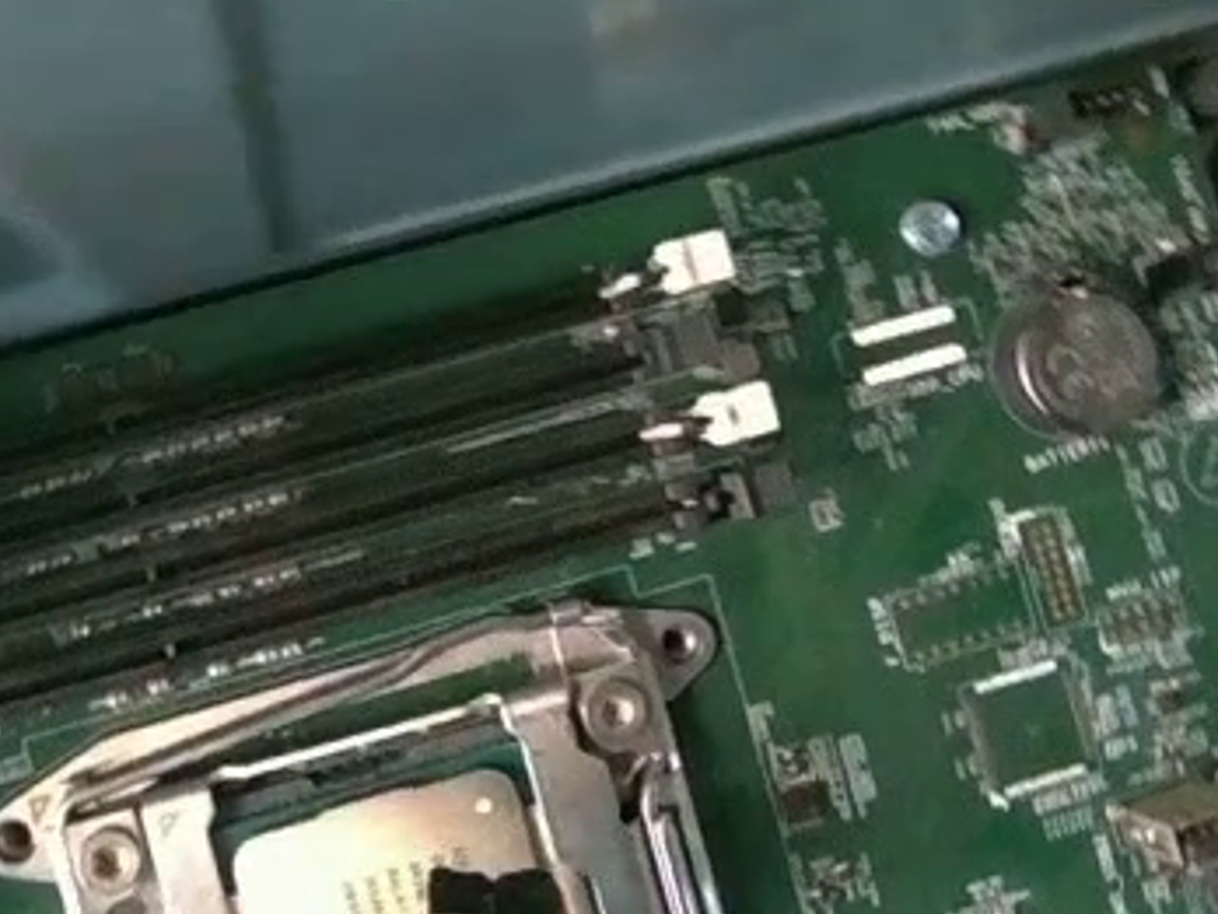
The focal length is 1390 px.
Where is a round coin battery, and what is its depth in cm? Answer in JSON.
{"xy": [1069, 362], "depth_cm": 19.4}
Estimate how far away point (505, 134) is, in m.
0.15
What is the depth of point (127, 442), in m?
0.19
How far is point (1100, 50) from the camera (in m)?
0.20
